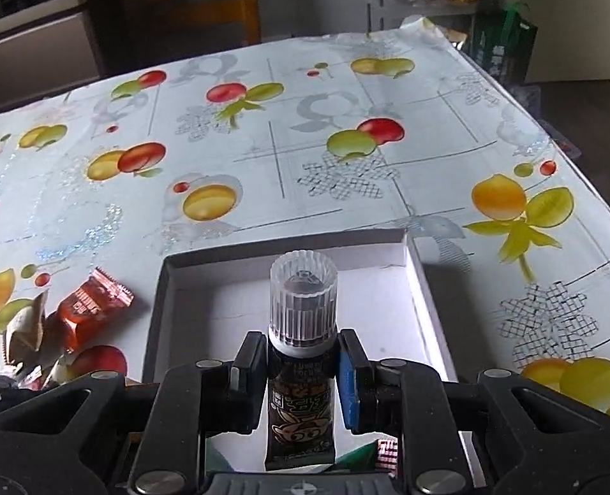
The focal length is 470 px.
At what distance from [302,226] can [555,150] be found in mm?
261

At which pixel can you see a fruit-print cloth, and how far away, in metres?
(228,148), 0.533 metres

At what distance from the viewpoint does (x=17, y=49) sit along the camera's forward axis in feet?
3.50

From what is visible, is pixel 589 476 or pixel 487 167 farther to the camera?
pixel 487 167

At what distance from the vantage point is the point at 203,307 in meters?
0.37

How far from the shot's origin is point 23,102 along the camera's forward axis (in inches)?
46.51

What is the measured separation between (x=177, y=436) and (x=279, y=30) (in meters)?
1.64

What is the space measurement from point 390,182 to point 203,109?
0.947ft

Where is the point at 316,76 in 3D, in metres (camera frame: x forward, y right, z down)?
(0.632, 0.016, -0.237)

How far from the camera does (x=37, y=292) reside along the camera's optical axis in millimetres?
409

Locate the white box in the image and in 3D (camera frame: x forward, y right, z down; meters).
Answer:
[420,301], at (0.339, 0.084, 0.040)

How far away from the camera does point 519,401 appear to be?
0.08 meters

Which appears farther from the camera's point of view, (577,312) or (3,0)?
(3,0)

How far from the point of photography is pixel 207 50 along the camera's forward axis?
1414 millimetres

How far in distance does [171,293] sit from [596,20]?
231.5 cm

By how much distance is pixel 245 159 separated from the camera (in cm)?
51.4

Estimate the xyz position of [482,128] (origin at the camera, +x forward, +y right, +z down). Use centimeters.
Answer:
(49.5, 19.9, -13.2)

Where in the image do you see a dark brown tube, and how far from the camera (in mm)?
(298,422), 132 mm

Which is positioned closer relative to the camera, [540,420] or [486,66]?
[540,420]

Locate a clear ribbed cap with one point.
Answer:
[303,294]

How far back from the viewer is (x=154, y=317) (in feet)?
1.08
